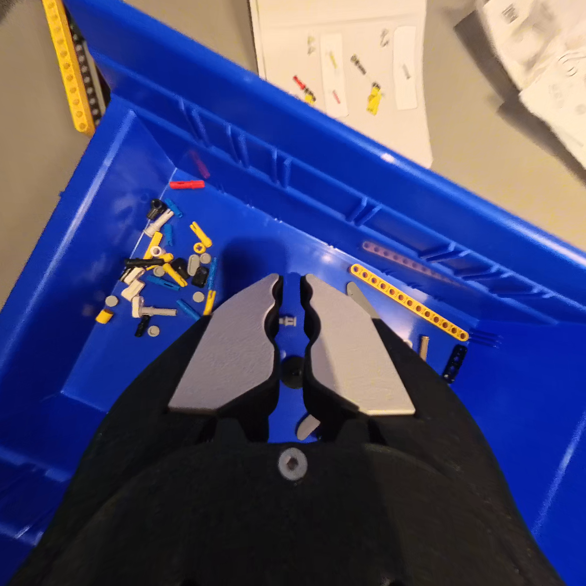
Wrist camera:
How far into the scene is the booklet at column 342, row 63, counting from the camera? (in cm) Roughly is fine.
19 cm
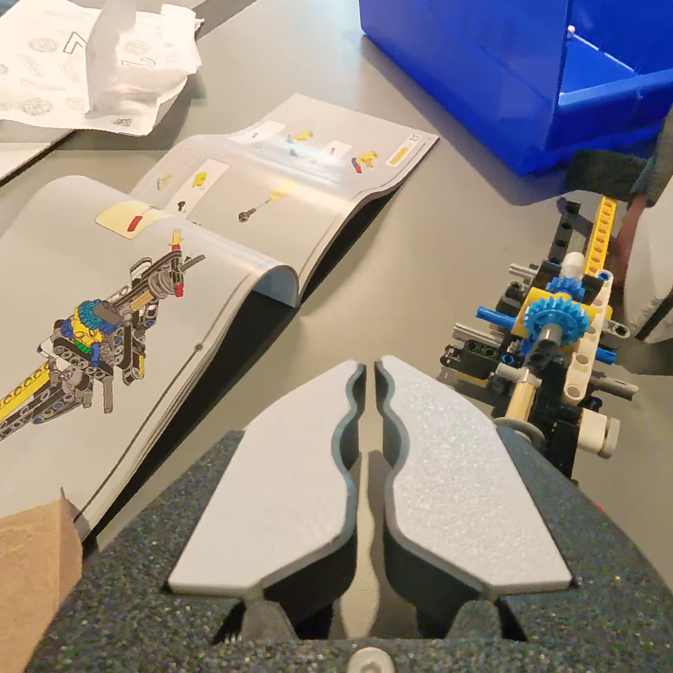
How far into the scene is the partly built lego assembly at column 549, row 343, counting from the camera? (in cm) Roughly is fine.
14 cm
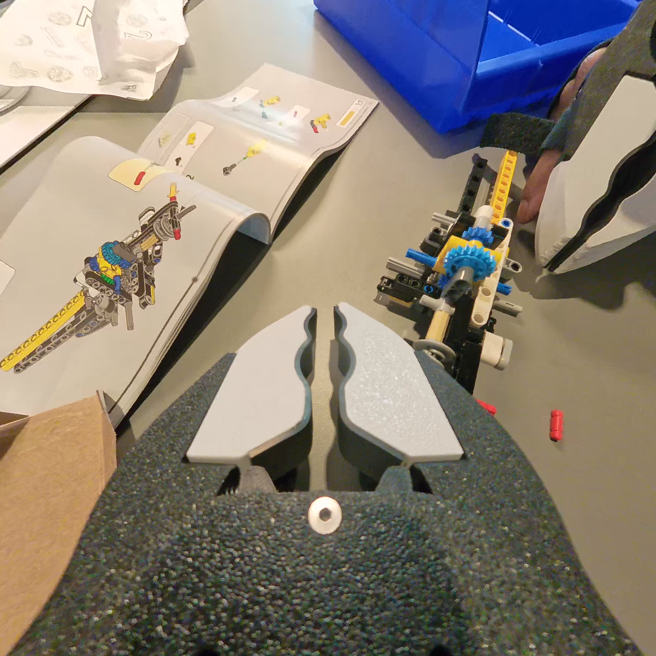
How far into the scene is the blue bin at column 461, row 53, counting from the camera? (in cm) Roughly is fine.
19 cm
